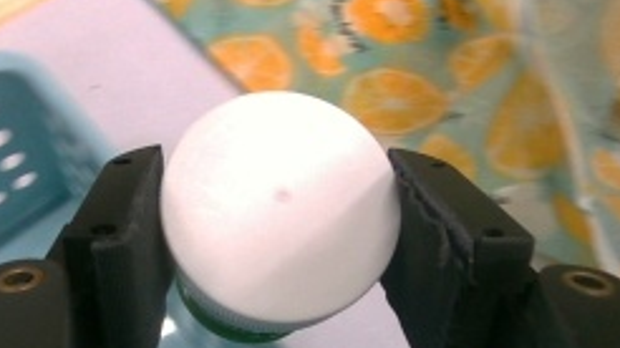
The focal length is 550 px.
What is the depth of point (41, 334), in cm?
6.1
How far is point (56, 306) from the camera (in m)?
0.065
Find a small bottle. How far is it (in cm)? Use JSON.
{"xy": [281, 213], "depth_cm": 8.2}
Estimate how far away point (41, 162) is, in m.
0.227
